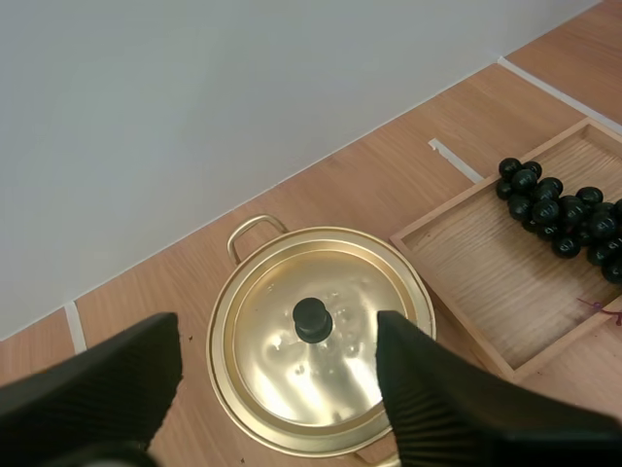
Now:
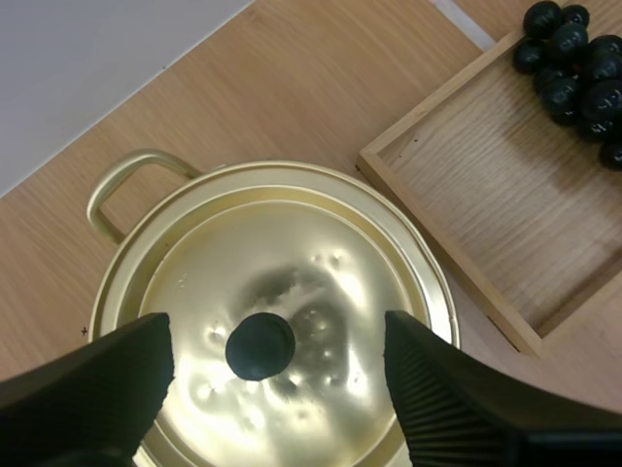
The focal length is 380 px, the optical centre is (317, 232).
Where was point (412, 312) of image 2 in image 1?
[407, 317]
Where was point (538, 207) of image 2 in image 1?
[516, 284]
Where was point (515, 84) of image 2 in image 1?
[499, 205]
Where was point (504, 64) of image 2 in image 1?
[491, 193]
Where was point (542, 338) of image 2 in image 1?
[514, 369]
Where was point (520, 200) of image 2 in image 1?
[502, 278]
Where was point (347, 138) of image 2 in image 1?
[384, 233]
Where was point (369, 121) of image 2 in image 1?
[399, 223]
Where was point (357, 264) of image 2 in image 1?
[376, 287]
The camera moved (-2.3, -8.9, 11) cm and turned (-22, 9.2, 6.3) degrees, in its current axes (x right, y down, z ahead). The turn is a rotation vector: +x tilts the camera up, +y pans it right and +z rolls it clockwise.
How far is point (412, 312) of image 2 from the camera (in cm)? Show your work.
In image 1: (407, 317)
Lens distortion: small
Corrected for the turn = (407, 317) rotated by (22, -9.2, -6.3) degrees = (344, 162)
Shift in y = 162 - 312 = -150 px
Pixels from centre = 162 - 232 = -70 px
Depth = (focal length * move down - pixels from centre * move ahead) / shift = (380 * (-8.9) - (-70) * 11) / (-150) = (-3382 - (-770)) / (-150) = -2612 / (-150) = 17.4 cm
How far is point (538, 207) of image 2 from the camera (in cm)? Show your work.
In image 1: (516, 284)
Lens distortion: small
Corrected for the turn = (516, 284) rotated by (22, -9.2, -6.3) degrees = (444, 119)
Shift in x = 444 - 538 = -94 px
Pixels from centre = 444 - 317 = 127 px
Depth = (focal length * move right - pixels from centre * move ahead) / shift = (380 * (-2.3) - 127 * 11) / (-94) = (-874 - 1397) / (-94) = -2271 / (-94) = 24.2 cm
